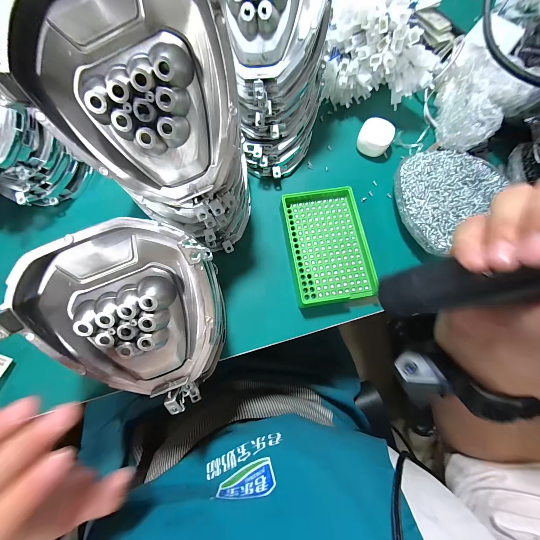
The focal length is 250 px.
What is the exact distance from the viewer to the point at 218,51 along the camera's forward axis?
0.526ft

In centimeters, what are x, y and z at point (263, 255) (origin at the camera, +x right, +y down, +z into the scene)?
(-0.8, -1.9, 32.0)

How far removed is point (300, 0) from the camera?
237mm

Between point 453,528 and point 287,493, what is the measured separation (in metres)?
0.13

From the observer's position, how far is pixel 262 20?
23.8 cm

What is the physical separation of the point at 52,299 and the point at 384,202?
14.71 inches

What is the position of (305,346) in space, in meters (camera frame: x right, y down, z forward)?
(0.071, 0.150, 0.499)

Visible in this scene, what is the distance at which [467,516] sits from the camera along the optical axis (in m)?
0.20

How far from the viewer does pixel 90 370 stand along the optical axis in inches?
7.91

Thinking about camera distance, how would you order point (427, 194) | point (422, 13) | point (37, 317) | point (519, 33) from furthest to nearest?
point (519, 33) → point (422, 13) → point (427, 194) → point (37, 317)

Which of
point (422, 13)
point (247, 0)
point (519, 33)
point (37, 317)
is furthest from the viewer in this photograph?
point (519, 33)

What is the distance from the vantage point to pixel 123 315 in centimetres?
17.7

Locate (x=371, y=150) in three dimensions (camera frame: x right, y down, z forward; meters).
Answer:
(0.139, -0.165, 0.349)

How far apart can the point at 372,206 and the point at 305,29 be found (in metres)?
0.20

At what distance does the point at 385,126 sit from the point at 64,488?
0.49 metres

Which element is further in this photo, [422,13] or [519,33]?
[519,33]

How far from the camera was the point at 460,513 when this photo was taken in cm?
20.0

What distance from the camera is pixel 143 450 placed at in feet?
1.36

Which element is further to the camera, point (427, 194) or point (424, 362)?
point (427, 194)

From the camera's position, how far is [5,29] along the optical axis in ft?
0.46

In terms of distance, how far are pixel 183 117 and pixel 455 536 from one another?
13.97 inches
